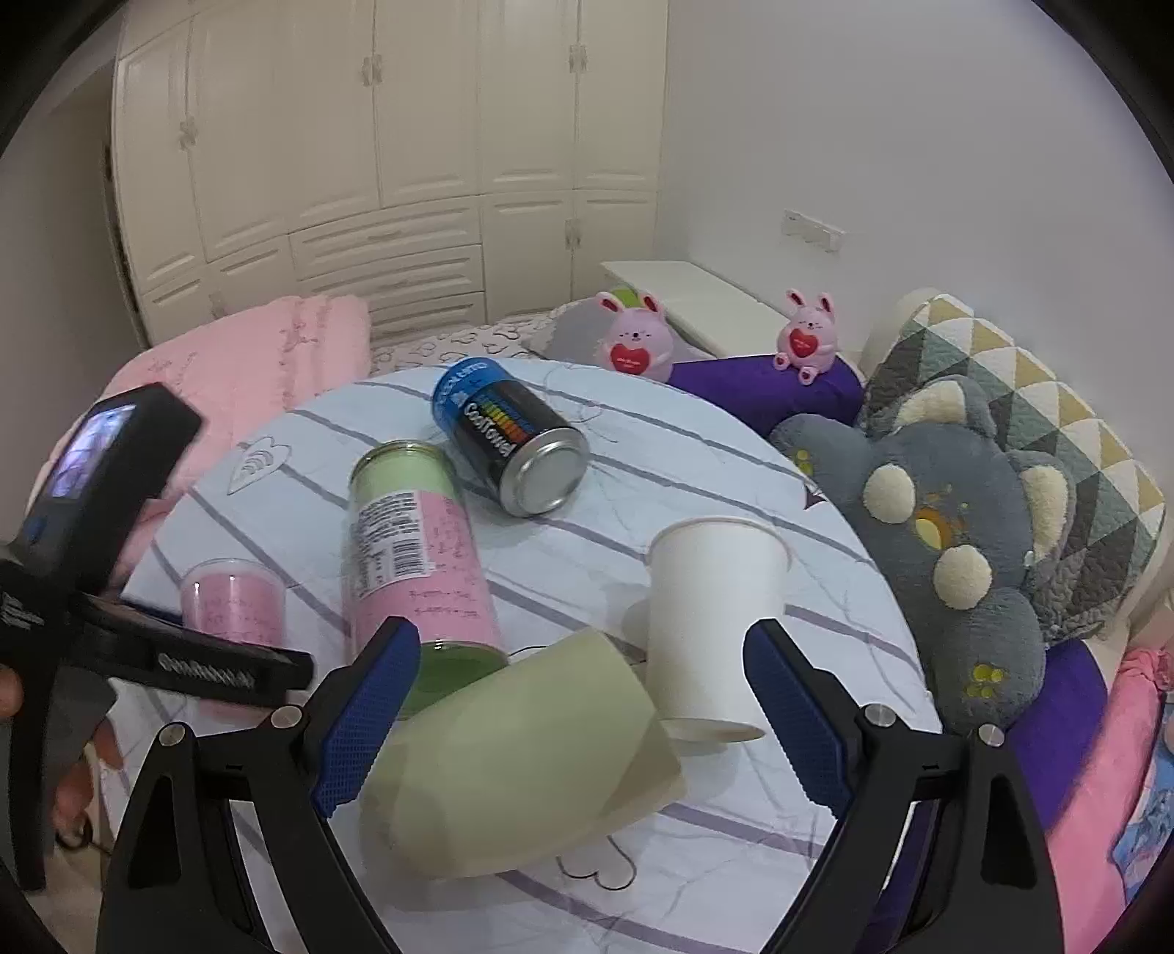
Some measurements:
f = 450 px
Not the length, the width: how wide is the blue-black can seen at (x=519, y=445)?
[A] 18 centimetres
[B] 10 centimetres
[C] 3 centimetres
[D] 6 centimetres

[D] 6 centimetres

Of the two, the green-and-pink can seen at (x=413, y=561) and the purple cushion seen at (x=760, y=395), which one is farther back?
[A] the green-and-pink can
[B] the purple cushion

[B] the purple cushion

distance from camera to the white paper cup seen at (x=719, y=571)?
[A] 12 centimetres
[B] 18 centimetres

[B] 18 centimetres

